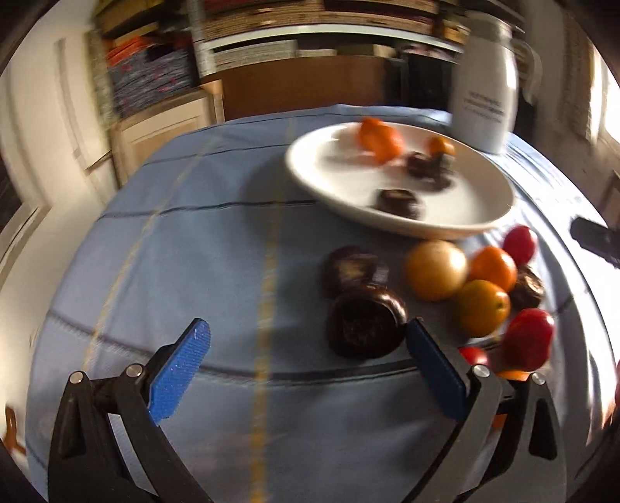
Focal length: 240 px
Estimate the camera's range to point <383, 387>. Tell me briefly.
The distance from the camera to point <383, 387> is 0.113 metres.

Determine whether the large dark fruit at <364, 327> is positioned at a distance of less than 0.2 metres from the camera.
Yes.

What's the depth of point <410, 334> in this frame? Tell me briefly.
Measured from the camera, point <410, 334> is 0.101 metres away.

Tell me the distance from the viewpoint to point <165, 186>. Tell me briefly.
The image puts point <165, 186> at a depth of 0.292 metres.

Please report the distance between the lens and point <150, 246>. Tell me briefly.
The depth at point <150, 246> is 0.208 metres.

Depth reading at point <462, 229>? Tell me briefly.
The distance between the lens and point <462, 229> is 0.139 metres.

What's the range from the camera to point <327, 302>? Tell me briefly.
Point <327, 302> lies at roughly 0.155 metres from the camera.

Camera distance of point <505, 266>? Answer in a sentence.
In this image, the depth of point <505, 266> is roughly 0.121 metres.

